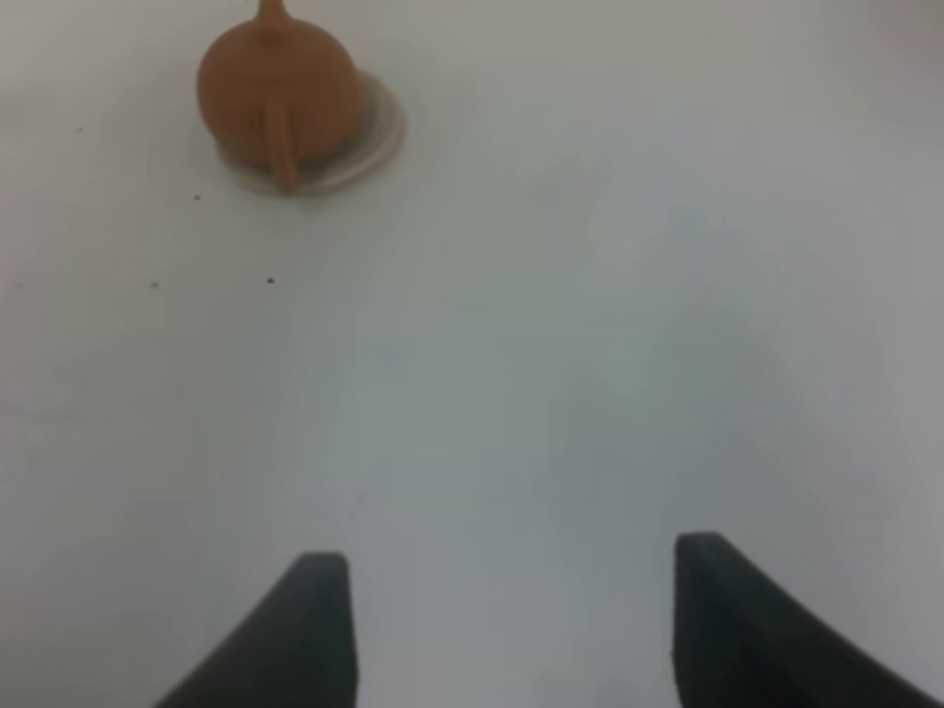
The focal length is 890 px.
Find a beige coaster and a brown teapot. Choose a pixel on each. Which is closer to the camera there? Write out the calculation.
Beige coaster: pixel (385, 124), depth ≈ 53.4 cm
Brown teapot: pixel (276, 80), depth ≈ 46.2 cm
Comparison: 46.2 < 53.4
Closer to the camera: brown teapot
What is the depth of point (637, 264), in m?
0.455
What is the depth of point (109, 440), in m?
0.420
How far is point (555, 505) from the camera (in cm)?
37.6
